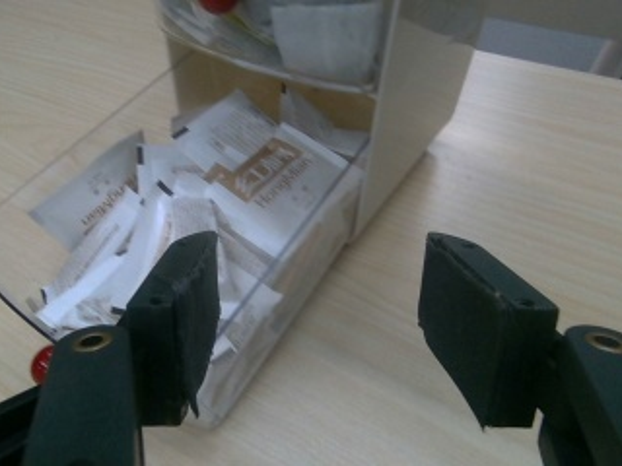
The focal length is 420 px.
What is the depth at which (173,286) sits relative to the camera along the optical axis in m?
0.073

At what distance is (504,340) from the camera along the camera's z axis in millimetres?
72

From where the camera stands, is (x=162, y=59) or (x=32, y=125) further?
(x=162, y=59)

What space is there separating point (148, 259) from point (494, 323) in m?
0.139

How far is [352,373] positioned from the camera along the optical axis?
19.8 cm

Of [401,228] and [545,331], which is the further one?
[401,228]

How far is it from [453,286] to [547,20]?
1.505 m

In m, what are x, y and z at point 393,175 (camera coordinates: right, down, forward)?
(0.046, -0.032, 0.242)

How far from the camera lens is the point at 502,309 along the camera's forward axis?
0.072m

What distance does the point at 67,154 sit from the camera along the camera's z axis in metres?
0.188

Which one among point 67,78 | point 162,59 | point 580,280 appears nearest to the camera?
point 580,280

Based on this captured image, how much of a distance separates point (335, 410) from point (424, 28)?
0.544 ft

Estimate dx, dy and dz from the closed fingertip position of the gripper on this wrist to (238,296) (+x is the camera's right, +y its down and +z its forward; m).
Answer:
(-0.031, 0.020, 0.061)

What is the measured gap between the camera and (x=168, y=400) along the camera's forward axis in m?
0.071

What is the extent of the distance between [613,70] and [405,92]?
1.582 meters

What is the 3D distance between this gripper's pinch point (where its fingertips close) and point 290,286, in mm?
71

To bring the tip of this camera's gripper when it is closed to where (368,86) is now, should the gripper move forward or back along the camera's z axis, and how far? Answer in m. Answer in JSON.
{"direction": "forward", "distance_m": 0.053}

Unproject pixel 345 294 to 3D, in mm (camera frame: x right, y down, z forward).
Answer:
(18, 33, 229)

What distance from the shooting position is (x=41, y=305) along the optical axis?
19.7 cm

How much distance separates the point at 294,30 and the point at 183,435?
0.169 metres

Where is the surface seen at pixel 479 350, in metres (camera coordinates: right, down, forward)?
(0.030, 0.021, 0.079)

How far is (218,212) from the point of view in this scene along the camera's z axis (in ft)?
0.612

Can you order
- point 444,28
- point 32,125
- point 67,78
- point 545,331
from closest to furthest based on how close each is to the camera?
point 545,331 < point 444,28 < point 32,125 < point 67,78

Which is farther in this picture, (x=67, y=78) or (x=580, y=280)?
(x=67, y=78)

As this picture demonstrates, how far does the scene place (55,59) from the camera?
16.01 inches

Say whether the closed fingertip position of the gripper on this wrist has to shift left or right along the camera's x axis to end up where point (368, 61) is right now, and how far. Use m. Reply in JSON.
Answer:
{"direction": "right", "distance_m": 0.020}

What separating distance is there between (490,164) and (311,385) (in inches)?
8.50
